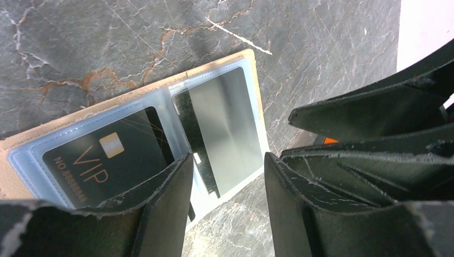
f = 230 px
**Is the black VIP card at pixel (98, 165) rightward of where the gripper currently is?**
No

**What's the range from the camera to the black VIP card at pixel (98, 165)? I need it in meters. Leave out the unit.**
0.120

